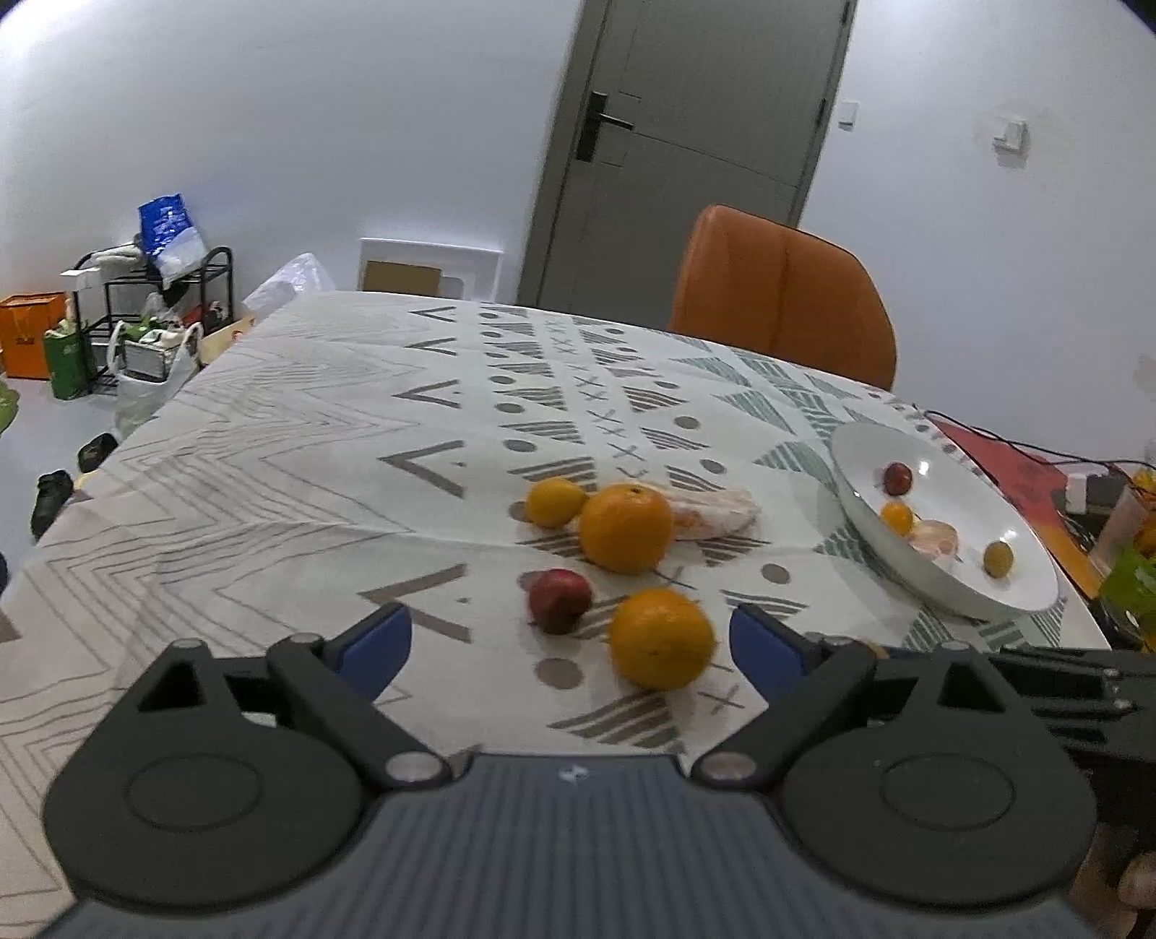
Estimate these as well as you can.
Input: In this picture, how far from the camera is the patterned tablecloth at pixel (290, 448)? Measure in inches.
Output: Around 10.0 inches.
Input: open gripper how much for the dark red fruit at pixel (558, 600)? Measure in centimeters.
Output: Around 2.5 centimeters.
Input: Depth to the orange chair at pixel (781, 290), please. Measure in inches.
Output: Around 32.4 inches.
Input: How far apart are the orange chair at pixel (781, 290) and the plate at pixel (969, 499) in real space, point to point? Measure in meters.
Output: Around 0.581 meters.
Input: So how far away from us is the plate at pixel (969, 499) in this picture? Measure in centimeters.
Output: Around 35.3 centimeters.
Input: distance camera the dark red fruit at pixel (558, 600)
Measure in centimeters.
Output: Around 19.6 centimeters.
